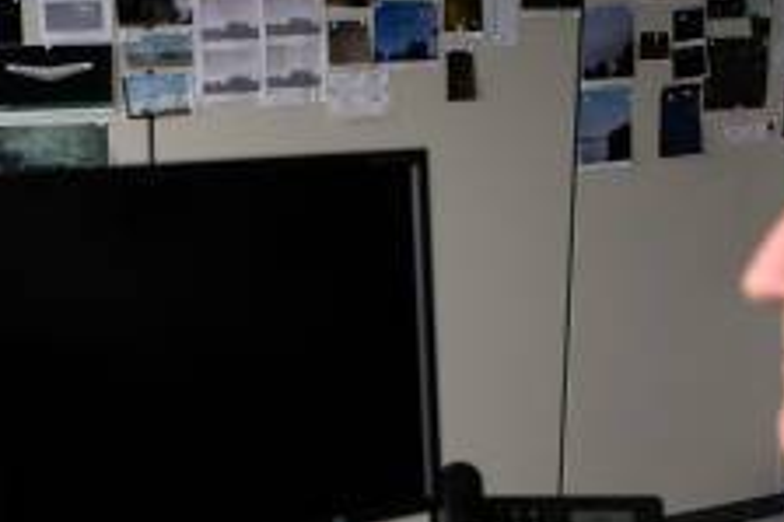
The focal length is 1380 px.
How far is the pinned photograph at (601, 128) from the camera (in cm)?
373.0
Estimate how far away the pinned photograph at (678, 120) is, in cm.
383.9
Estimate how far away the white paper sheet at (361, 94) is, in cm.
340.6
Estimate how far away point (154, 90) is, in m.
3.201
